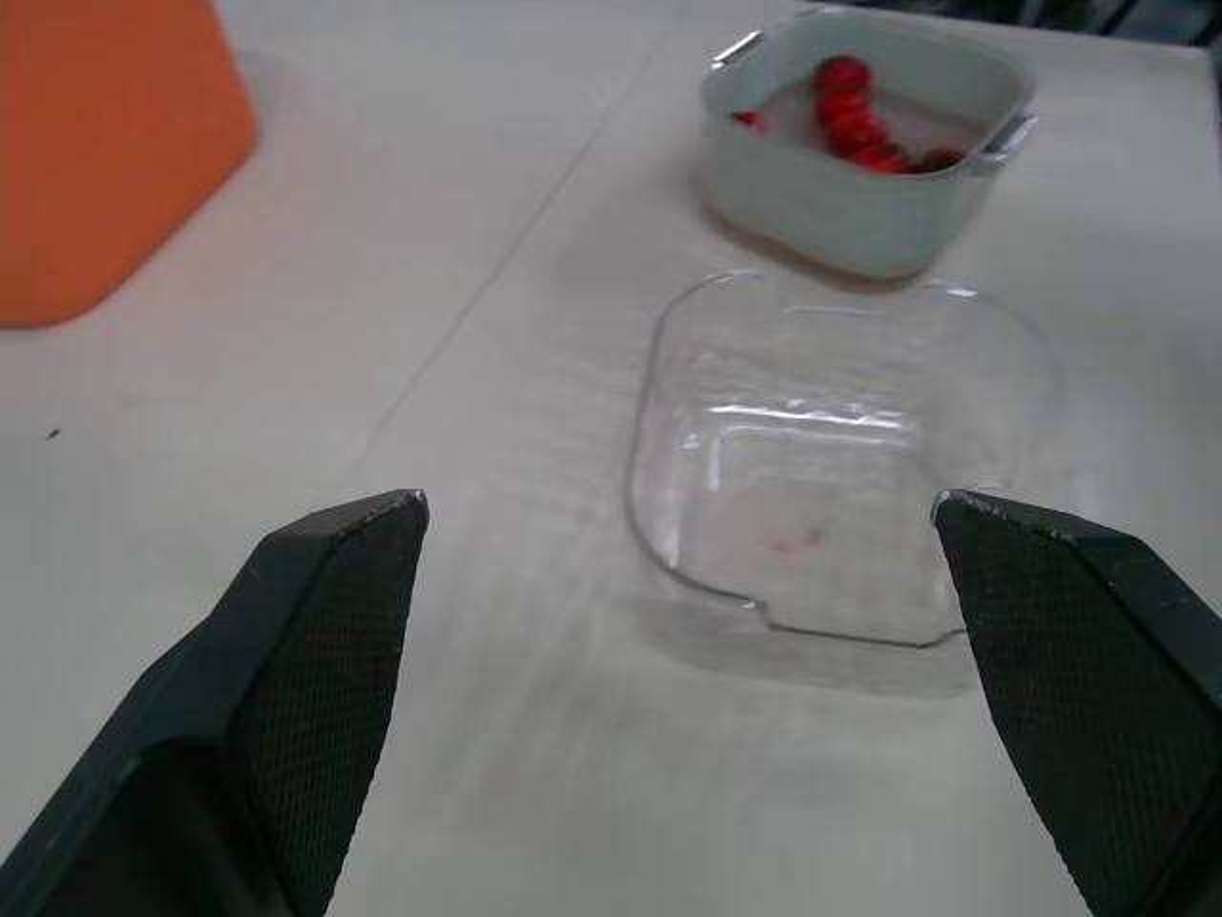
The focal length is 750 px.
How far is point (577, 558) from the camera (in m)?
0.311
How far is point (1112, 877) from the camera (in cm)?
6.7
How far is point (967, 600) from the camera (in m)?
0.095
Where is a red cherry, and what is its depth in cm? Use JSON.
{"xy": [837, 71], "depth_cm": 44.3}
